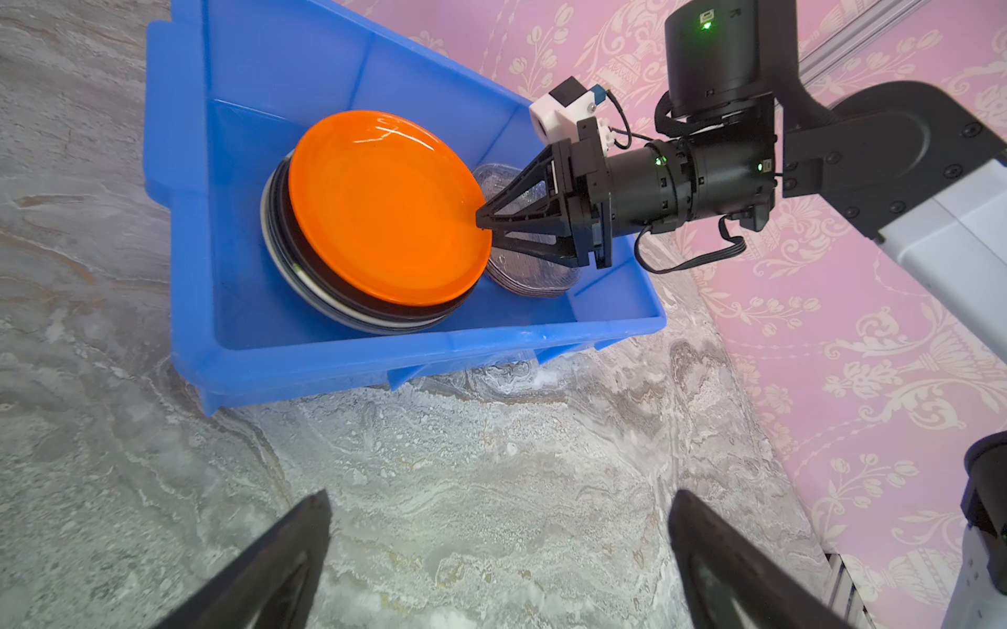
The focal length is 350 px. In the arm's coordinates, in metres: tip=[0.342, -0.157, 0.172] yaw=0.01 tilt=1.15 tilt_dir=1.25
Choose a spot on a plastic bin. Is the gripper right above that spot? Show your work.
Plastic bin: at (185, 218)
Spot straight below the gripper: (336, 532)
Error right in the image ≈ -0.103 m
Error up in the image ≈ 0.092 m
Image right, in the arm's axes = (cos(yaw), sin(yaw)) = (cos(0.01), sin(0.01)) = (1.000, 0.010)
Image up, in the arm's axes = (-sin(yaw), cos(yaw)) = (-0.010, 1.000)
Move = error right × image right + error up × image up = -0.103 × (1.000, 0.010) + 0.092 × (-0.010, 1.000) = (-0.104, 0.091) m
New position = tip + move = (0.342, -0.157) + (-0.104, 0.091) = (0.238, -0.066) m
Distance to move = √((-0.104)² + 0.091²) = 0.138 m
Lined up (within 0.02 m)? 0.138 ≥ 0.02, so no
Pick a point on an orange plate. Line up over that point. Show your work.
Orange plate: at (382, 207)
Spot straight below the gripper: (336, 532)
Error right in the image ≈ -0.025 m (measured in the arm's xy plane; from this camera angle, the point appears right of the landing spot)
Error up in the image ≈ 0.192 m
Image right, in the arm's axes = (cos(yaw), sin(yaw)) = (cos(0.01), sin(0.01)) = (1.000, 0.010)
Image up, in the arm's axes = (-sin(yaw), cos(yaw)) = (-0.010, 1.000)
Move = error right × image right + error up × image up = -0.025 × (1.000, 0.010) + 0.192 × (-0.010, 1.000) = (-0.027, 0.192) m
New position = tip + move = (0.342, -0.157) + (-0.027, 0.192) = (0.315, 0.035) m
Distance to move = √((-0.027)² + 0.192²) = 0.194 m
Lined up before the move (within 0.02 m)? 0.194 ≥ 0.02, so no
